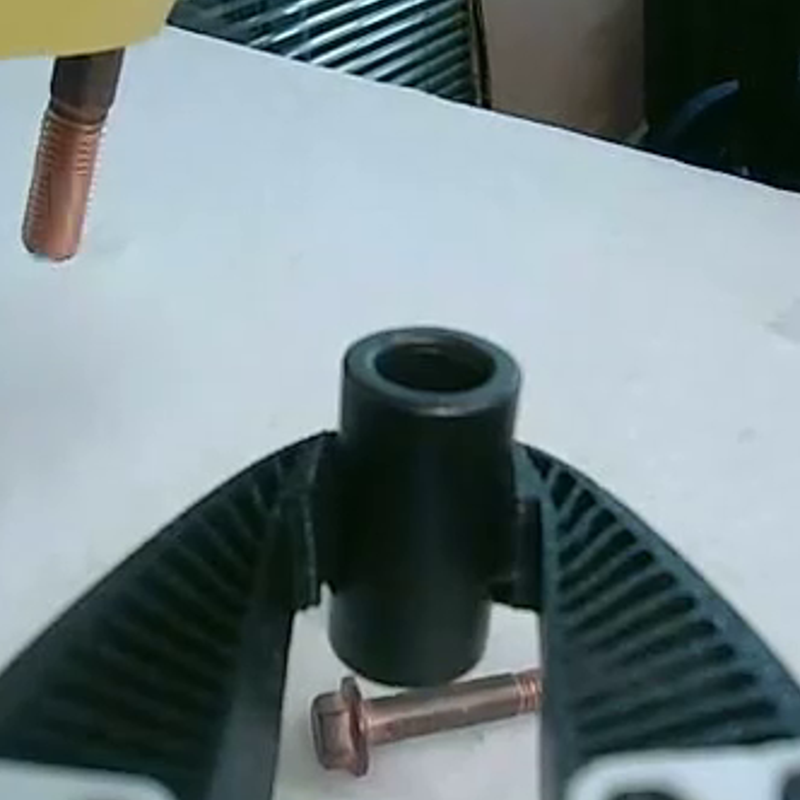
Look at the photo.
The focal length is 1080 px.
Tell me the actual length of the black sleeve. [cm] 4.3 centimeters
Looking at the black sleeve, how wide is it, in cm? 2.1 centimeters
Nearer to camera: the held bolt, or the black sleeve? the black sleeve
